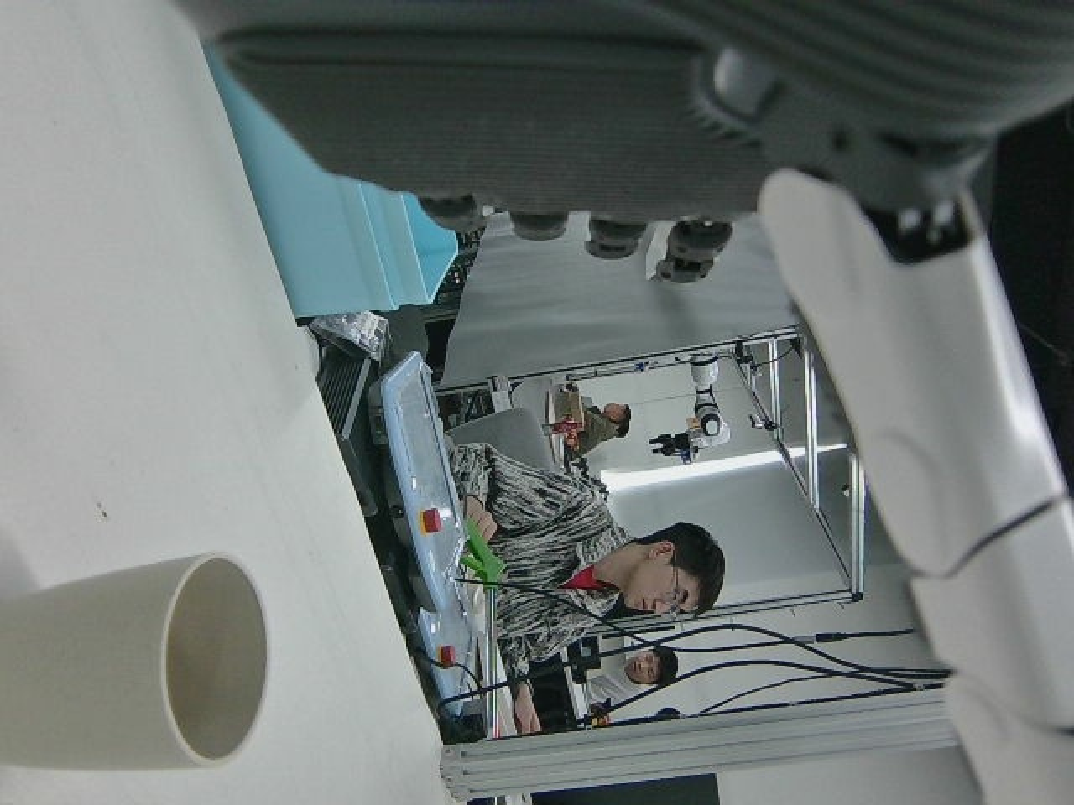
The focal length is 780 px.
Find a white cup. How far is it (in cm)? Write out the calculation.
Location: (131, 669)
Edge pixels: (133, 569), (133, 767)
Size in pixels = 767 - 569 = 198 px
Actual size ~ 6.9 cm
Depth = focal length * actual size / size in pixels = 780 * 6.9 / 198 = 27.2 cm
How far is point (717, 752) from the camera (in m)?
0.88
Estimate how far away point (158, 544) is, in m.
0.44
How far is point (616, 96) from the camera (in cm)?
7.9
